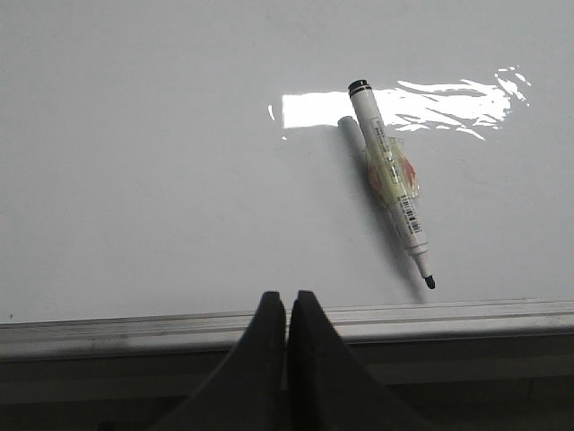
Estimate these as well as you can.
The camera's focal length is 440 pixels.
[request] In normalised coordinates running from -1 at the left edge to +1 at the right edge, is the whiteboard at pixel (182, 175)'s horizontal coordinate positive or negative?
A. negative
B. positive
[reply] A
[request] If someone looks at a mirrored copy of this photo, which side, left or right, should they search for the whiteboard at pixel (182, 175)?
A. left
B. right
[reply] B
